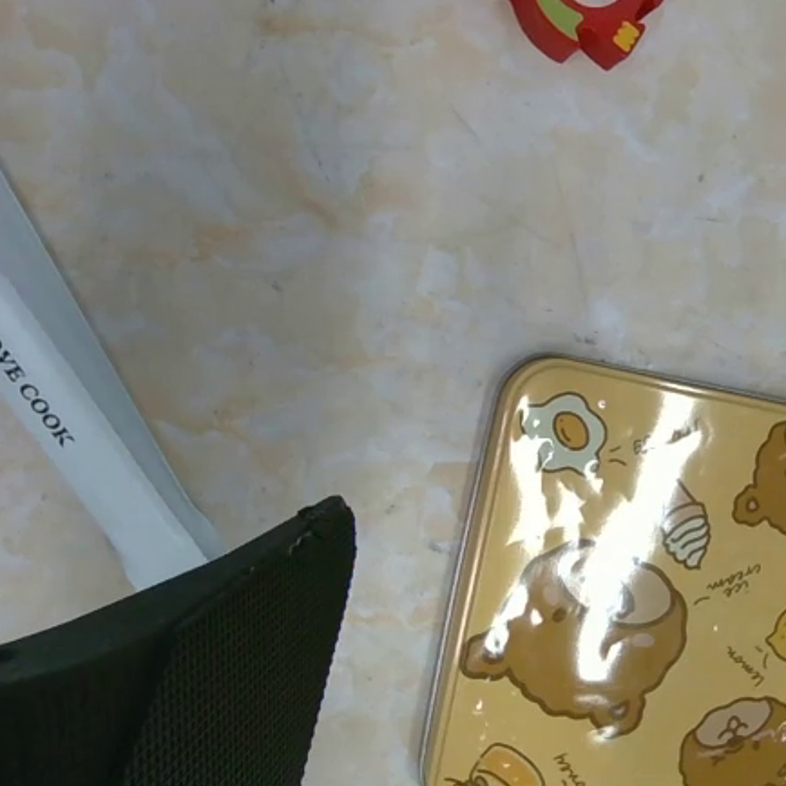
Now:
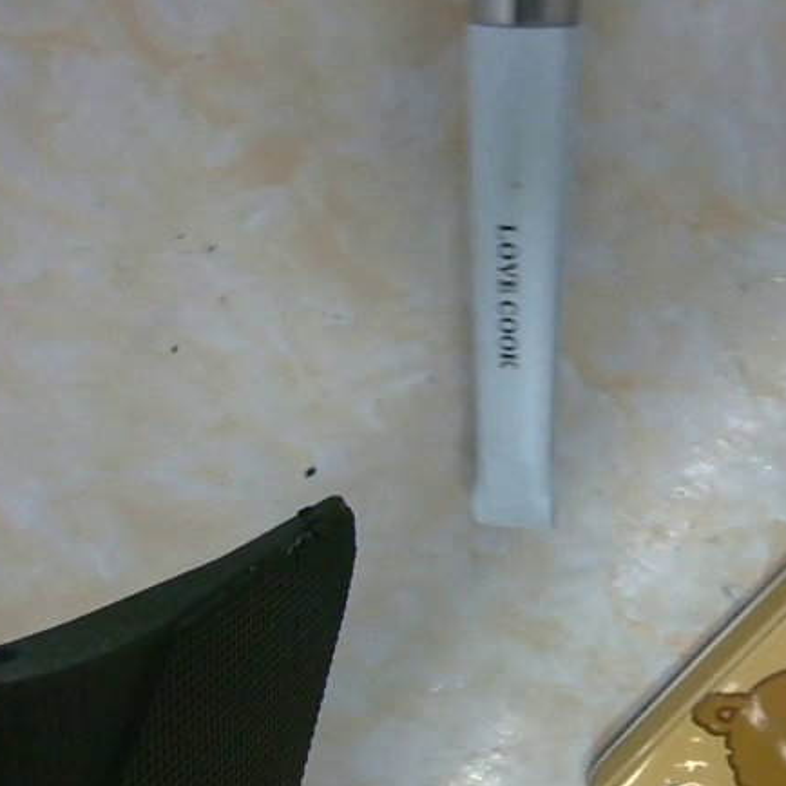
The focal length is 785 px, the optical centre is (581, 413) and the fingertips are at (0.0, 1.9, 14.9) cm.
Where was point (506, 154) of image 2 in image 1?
out of view
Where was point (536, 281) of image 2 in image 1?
[35, 357]
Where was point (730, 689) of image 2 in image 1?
[480, 630]
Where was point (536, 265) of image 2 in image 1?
[27, 342]
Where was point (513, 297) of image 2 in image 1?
[26, 380]
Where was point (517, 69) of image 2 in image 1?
out of view
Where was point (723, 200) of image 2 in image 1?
[211, 224]
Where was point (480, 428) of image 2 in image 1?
[89, 510]
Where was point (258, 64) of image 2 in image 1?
out of view
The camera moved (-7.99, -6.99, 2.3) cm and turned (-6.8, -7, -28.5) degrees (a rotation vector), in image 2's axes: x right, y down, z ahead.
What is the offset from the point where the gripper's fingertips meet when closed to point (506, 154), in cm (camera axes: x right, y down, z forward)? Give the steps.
Same point in image 1: out of view, so can't triangulate
Depth by eye ≈ 18.0 cm
Right of the camera = (x − centre x) × depth / focal length = (506 − 581) × 18.0 / 785 = -1.7 cm
Down from the camera = (y − centre y) × depth / focal length = (154 − 413) × 18.0 / 785 = -5.9 cm
From the fingertips = (right, down, depth) − fingertips = (-1.7, -5.9, 18.0) − (0.0, 1.9, 14.9) = (-1.7, -7.8, 3.1) cm
Would the fingertips close on that exact spot? no
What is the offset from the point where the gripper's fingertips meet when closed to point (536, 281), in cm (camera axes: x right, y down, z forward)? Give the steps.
Same point in image 1: (35, 357)
Lens distortion: small
Without the rotation = (35, 357) rotated by (6.8, 7, 28.5) degrees = (257, 49)
Parallax in x = 257 − 536 = -279 px
Pixels from centre = 257 − 581 = -324 px
Depth = (focal length × move right − pixels from centre × move ahead) / parallax = (785 × (-7.99) − (-324) × 2.3) / (-279) = (-6272.15 − (-745.2)) / (-279) = -5526.95 / (-279) = 19.8 cm
Right of the camera = (x − centre x) × depth / focal length = (536 − 581) × 19.8 / 785 = -1.1 cm
Down from the camera = (y − centre y) × depth / focal length = (281 − 413) × 19.8 / 785 = -3.3 cm
From the fingertips = (right, down, depth) − fingertips = (-1.1, -3.3, 19.8) − (0.0, 1.9, 14.9) = (-1.1, -5.2, 4.9) cm
Would the fingertips close on that exact spot? no
